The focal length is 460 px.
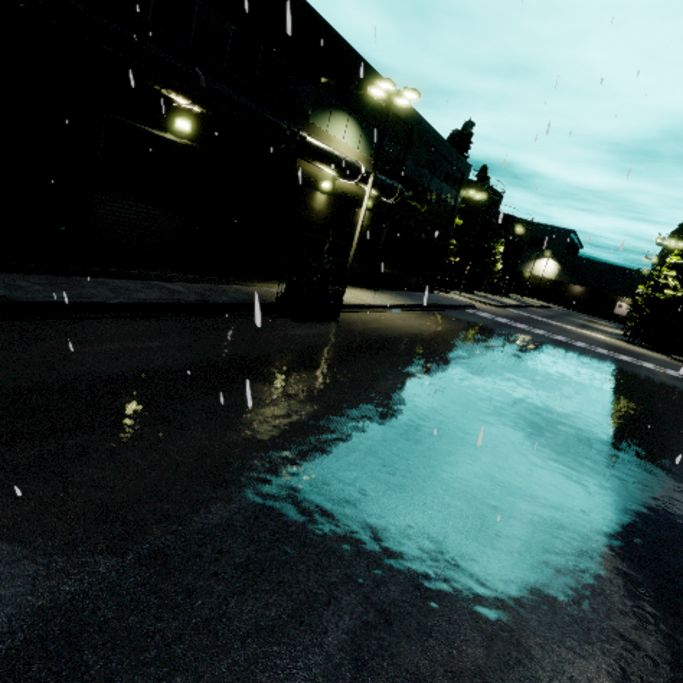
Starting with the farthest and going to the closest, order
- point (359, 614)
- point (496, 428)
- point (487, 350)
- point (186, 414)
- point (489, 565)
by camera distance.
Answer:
1. point (487, 350)
2. point (496, 428)
3. point (186, 414)
4. point (489, 565)
5. point (359, 614)

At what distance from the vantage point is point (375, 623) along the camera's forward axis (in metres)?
4.04

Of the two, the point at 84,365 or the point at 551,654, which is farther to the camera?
the point at 84,365

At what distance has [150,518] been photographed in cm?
463

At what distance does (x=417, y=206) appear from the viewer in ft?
105

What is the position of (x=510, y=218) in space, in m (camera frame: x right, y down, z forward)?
(25.92, -18.81, 69.02)

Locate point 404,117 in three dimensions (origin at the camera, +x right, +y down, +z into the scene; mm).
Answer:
(3648, -12863, 26035)

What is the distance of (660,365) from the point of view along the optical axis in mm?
31874

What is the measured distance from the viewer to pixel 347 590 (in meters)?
4.34

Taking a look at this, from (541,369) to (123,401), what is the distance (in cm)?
1586

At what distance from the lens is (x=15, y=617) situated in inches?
132

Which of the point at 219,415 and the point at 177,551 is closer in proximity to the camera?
the point at 177,551

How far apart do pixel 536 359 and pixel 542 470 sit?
521 inches

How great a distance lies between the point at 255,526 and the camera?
4.88 meters

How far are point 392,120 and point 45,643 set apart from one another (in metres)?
27.2

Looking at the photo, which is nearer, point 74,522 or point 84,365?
point 74,522

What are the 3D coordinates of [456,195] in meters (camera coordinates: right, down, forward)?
(9.50, -12.06, 37.37)

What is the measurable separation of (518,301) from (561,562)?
70063 mm

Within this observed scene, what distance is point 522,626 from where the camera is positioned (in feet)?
14.5

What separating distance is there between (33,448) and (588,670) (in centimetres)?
597

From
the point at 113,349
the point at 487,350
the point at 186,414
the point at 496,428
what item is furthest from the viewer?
the point at 487,350

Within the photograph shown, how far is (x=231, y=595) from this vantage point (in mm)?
3961

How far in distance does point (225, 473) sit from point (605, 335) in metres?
51.8
